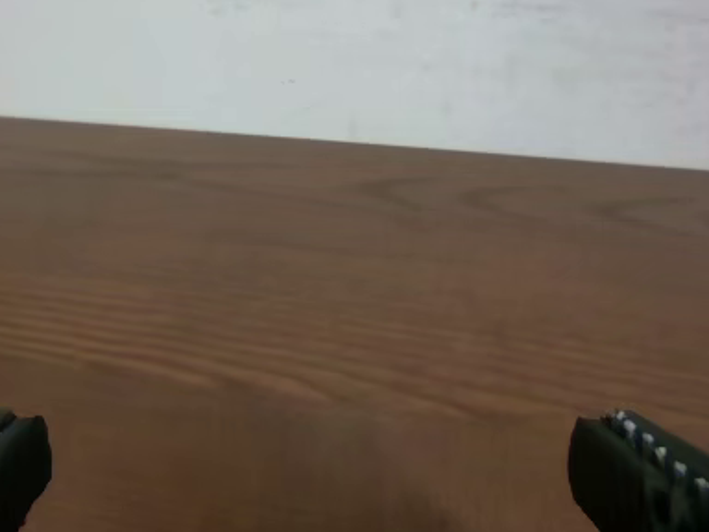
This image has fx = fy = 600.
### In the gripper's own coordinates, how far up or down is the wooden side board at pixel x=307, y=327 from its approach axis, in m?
down 0.144

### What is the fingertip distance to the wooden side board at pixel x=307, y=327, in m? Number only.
0.278

